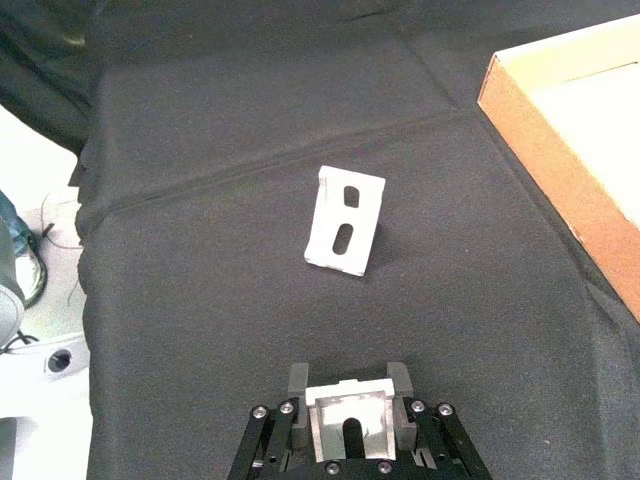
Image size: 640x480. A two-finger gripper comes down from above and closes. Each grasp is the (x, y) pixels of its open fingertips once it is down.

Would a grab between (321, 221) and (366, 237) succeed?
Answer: No

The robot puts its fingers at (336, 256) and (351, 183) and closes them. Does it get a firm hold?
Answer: Yes

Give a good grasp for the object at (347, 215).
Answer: [[296, 211], [397, 232]]

